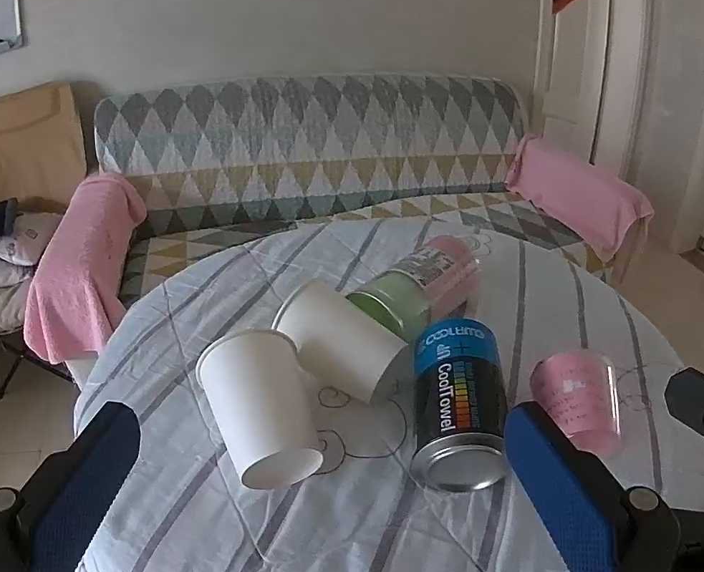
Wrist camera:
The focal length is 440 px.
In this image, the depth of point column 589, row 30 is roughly 211.5 cm.
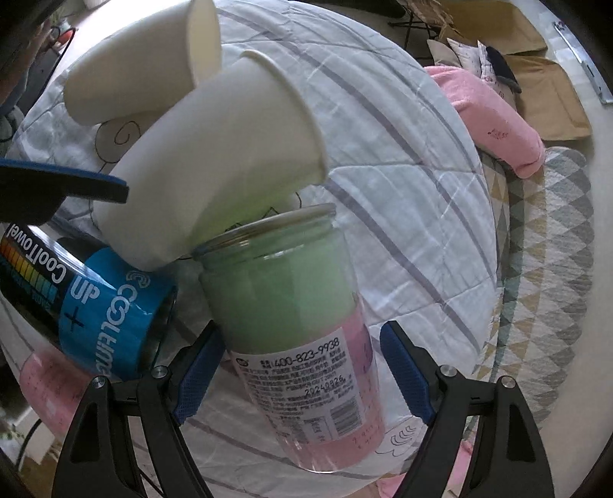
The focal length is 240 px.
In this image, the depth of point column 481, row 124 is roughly 43.7 cm.
